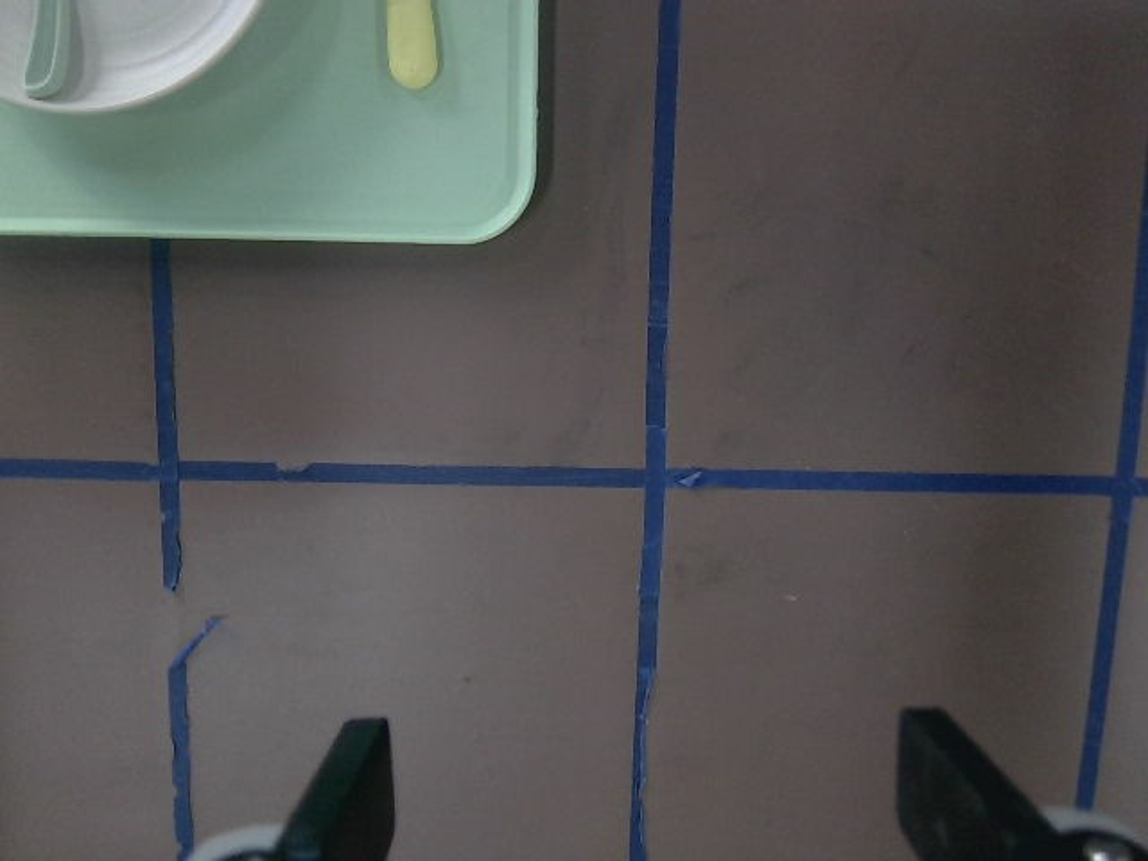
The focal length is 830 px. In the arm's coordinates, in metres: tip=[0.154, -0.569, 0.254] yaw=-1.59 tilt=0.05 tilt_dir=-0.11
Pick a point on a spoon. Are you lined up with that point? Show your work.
Spoon: at (45, 70)
Going straight down, the gripper lands at: (604, 519)
Gap right in the image ≈ -0.253 m
Gap up in the image ≈ 0.216 m
Image right, in the arm's axes = (cos(yaw), sin(yaw)) = (cos(-1.59), sin(-1.59)) = (-0.019, -1.000)
Image up, in the arm's axes = (-sin(yaw), cos(yaw)) = (1.000, -0.019)
Move = gap right · image right + gap up · image up = -0.253 · (-0.019, -1.000) + 0.216 · (1.000, -0.019) = (0.221, 0.249) m
Goal = tip + move = (0.154, -0.569) + (0.221, 0.249) = (0.375, -0.320) m
Length of the move = √(0.221² + 0.249²) = 0.333 m
Lined up (within 0.02 m)? 0.333 ≥ 0.02, so no
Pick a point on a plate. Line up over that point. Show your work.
Plate: at (137, 49)
Going straight down, the gripper lands at: (604, 519)
Gap right in the image ≈ -0.212 m
Gap up in the image ≈ 0.226 m
Image right, in the arm's axes = (cos(yaw), sin(yaw)) = (cos(-1.59), sin(-1.59)) = (-0.019, -1.000)
Image up, in the arm's axes = (-sin(yaw), cos(yaw)) = (1.000, -0.019)
Move = gap right · image right + gap up · image up = -0.212 · (-0.019, -1.000) + 0.226 · (1.000, -0.019) = (0.230, 0.208) m
Goal = tip + move = (0.154, -0.569) + (0.230, 0.208) = (0.384, -0.361) m
Length of the move = √(0.230² + 0.208²) = 0.310 m
Lined up before the move (within 0.02 m)? 0.310 ≥ 0.02, so no
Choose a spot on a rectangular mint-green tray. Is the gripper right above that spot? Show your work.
Rectangular mint-green tray: at (296, 142)
Going straight down, the gripper lands at: (604, 519)
Gap right in the image ≈ -0.142 m
Gap up in the image ≈ 0.183 m
Image right, in the arm's axes = (cos(yaw), sin(yaw)) = (cos(-1.59), sin(-1.59)) = (-0.019, -1.000)
Image up, in the arm's axes = (-sin(yaw), cos(yaw)) = (1.000, -0.019)
Move = gap right · image right + gap up · image up = -0.142 · (-0.019, -1.000) + 0.183 · (1.000, -0.019) = (0.186, 0.139) m
Goal = tip + move = (0.154, -0.569) + (0.186, 0.139) = (0.340, -0.430) m
Length of the move = √(0.186² + 0.139²) = 0.232 m
Lined up (within 0.02 m)? 0.232 ≥ 0.02, so no
